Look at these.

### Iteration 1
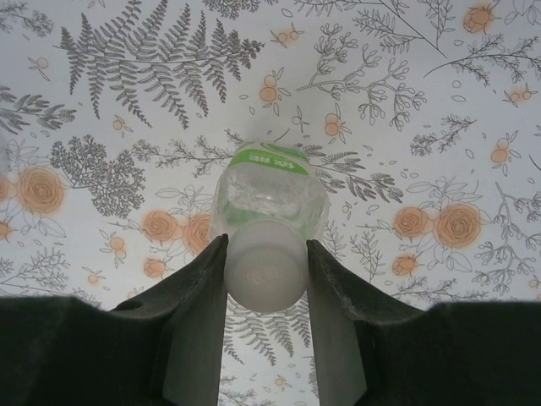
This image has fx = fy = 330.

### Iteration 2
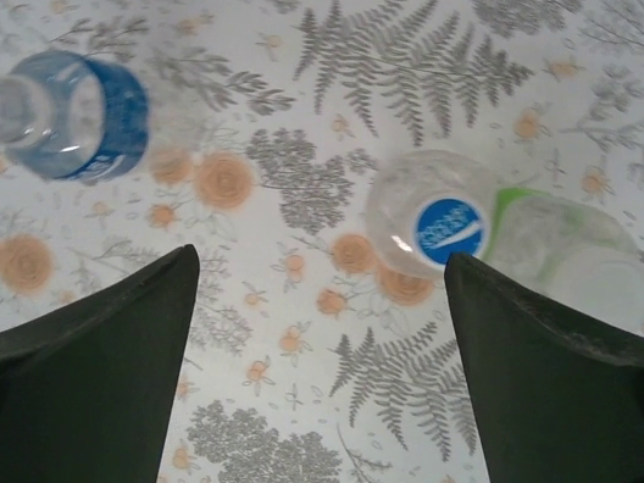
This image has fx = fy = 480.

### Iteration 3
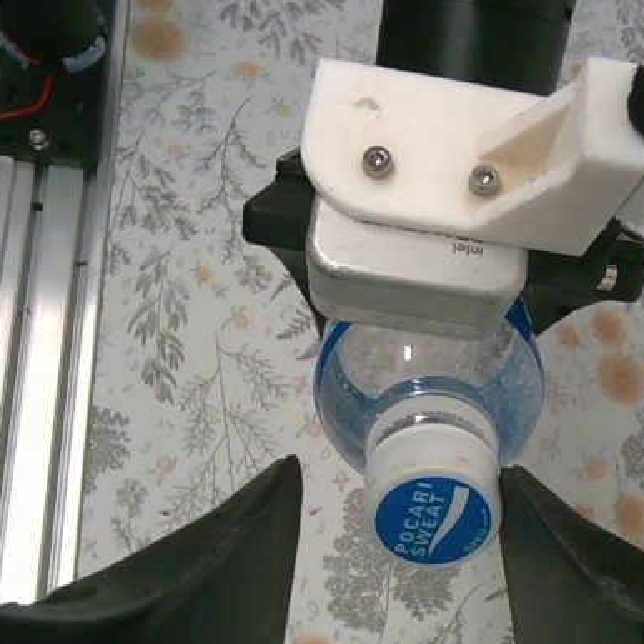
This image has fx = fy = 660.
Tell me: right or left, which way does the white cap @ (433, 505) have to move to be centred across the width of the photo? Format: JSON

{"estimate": "left"}

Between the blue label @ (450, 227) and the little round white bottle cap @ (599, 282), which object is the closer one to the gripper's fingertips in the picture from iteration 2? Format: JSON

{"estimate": "blue label"}

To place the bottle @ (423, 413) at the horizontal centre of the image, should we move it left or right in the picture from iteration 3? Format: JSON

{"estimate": "left"}

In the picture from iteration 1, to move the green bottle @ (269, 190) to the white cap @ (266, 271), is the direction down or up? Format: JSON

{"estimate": "down"}

